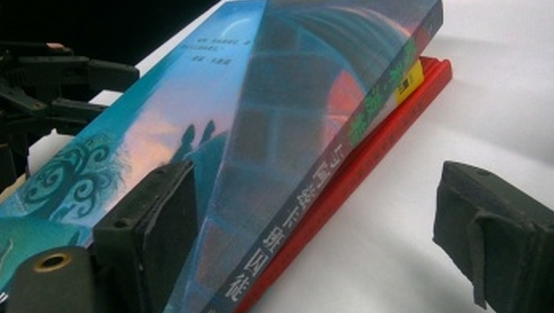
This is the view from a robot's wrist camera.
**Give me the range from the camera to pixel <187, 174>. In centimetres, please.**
9 centimetres

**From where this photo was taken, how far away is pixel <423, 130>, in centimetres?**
17 centimetres

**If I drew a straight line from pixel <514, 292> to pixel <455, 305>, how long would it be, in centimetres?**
6 centimetres

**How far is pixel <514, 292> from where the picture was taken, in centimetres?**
6 centimetres

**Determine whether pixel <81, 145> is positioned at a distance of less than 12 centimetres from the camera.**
no

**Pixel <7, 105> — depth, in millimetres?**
223 millimetres

